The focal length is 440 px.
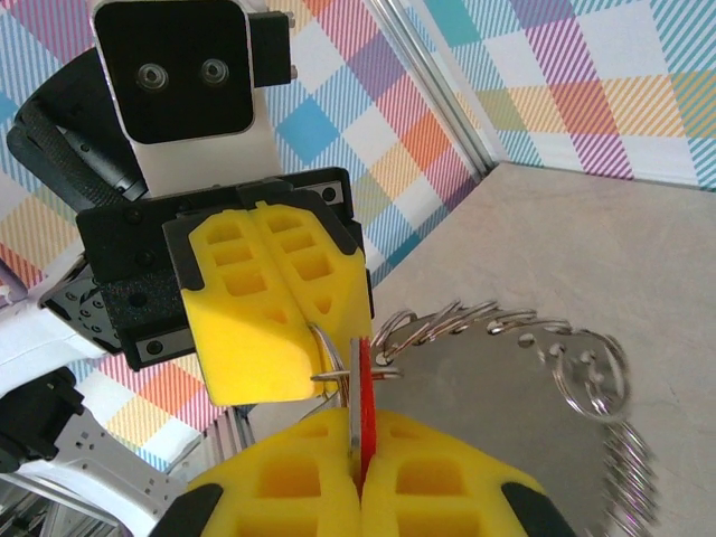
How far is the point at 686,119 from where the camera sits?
0.504m

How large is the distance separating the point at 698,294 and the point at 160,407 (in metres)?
0.865

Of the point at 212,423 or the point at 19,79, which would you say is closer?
the point at 19,79

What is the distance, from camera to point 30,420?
39.9 centimetres

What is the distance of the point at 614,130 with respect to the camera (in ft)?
1.966

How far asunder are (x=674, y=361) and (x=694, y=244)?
16.1cm

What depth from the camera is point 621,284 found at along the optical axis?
53.3cm

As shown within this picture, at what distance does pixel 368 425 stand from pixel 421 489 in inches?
0.54

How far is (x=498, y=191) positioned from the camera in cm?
82.3

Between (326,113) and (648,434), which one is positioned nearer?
(648,434)

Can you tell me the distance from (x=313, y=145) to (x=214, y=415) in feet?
1.877

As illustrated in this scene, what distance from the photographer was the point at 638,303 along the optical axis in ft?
1.651

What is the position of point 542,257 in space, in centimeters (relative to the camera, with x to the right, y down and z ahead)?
(27.8, -1.8, 64.3)

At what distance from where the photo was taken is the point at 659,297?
19.41 inches

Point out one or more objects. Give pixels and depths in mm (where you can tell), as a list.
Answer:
- key (360, 394): 75 mm
- chain (526, 324)

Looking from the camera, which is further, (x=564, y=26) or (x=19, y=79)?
(x=19, y=79)

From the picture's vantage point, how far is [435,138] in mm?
894

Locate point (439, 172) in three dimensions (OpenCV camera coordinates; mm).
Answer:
(181, -204, 922)
